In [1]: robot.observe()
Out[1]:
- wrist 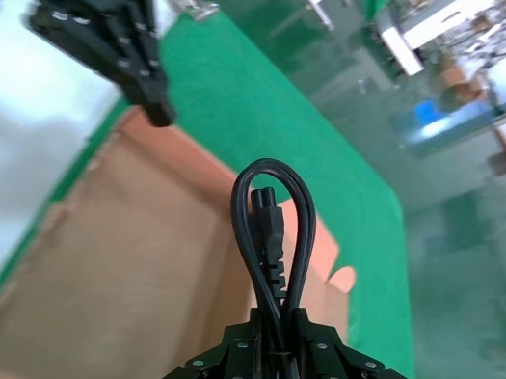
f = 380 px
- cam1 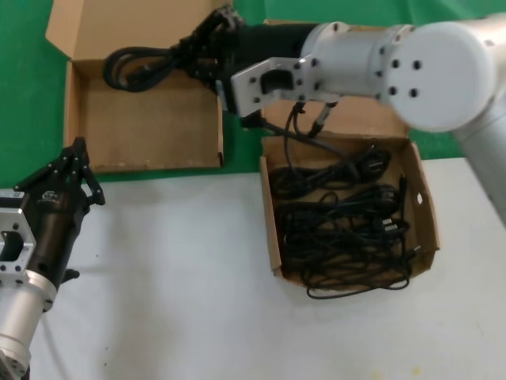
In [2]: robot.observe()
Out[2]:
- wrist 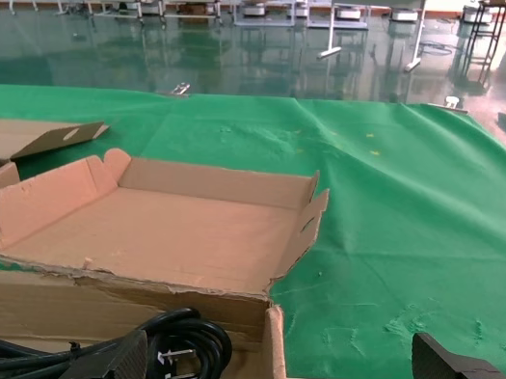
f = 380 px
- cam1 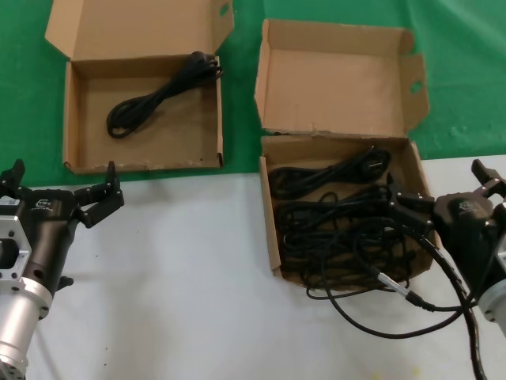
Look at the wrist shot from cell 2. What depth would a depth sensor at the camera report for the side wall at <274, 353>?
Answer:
218mm
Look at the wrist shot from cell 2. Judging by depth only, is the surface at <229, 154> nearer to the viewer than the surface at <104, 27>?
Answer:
yes
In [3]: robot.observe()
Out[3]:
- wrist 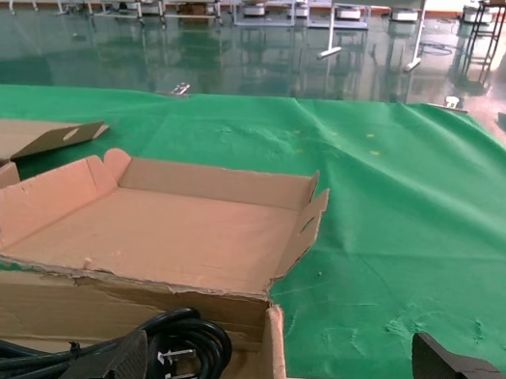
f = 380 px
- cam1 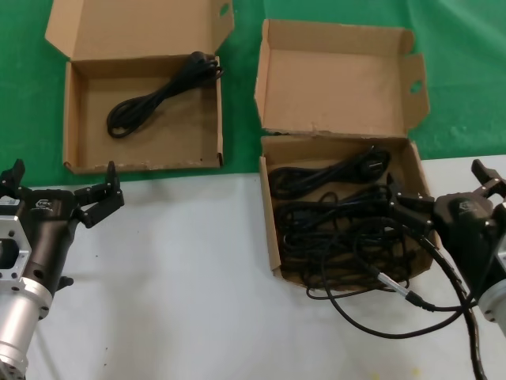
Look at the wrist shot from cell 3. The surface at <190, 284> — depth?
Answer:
273mm
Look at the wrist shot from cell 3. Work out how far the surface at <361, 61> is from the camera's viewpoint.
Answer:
3569mm
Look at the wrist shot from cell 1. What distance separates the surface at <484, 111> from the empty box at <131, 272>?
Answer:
6808mm
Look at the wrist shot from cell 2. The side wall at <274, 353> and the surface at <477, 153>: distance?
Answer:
447mm
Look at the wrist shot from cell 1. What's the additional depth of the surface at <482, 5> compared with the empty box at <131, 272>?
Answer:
3557mm
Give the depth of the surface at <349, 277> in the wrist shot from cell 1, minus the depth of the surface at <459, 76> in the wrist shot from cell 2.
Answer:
-2631mm
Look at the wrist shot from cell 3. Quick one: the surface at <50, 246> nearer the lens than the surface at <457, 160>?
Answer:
yes
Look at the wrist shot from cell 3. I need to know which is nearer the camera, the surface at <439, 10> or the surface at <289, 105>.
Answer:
the surface at <289, 105>
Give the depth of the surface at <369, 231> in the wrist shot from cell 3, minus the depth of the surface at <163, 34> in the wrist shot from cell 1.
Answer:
-144mm
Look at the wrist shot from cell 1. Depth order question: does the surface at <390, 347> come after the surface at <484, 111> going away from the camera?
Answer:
no
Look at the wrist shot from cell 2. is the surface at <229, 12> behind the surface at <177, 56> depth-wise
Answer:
yes
